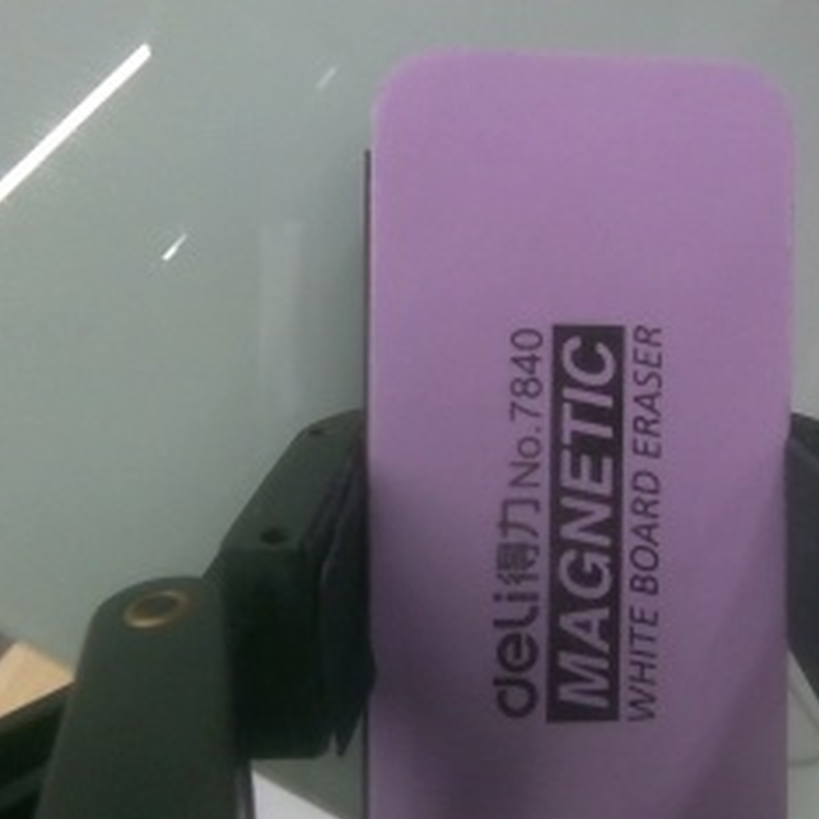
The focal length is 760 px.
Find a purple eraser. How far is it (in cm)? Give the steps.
Pixel: (582, 176)
Opposite edges: (369, 446), (782, 446)
Size in the image = 782 − 369 = 413 px
True size ≈ 4.7 cm
Distance from the camera = focal length × true size ÷ size in the image = 760 × 4.7 ÷ 413 = 8.6 cm
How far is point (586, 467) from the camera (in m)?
0.085
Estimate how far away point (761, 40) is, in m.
0.157
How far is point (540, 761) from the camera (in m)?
0.084
